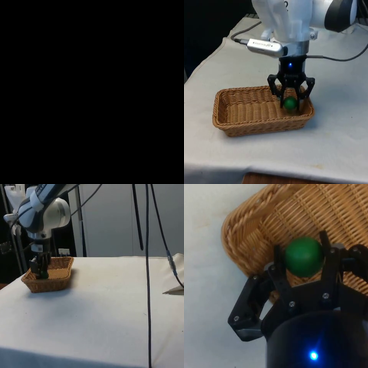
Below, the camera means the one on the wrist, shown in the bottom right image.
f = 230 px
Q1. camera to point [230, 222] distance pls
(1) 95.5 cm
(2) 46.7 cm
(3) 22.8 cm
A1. 3

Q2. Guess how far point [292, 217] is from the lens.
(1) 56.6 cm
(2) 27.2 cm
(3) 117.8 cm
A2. 2

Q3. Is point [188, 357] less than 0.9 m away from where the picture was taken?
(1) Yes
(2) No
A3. 1

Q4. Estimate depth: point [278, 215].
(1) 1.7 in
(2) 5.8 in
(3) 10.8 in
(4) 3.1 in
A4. 3

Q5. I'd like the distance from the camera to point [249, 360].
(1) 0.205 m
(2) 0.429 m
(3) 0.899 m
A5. 2

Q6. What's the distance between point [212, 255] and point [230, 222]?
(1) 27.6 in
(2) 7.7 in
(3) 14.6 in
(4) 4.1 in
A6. 4

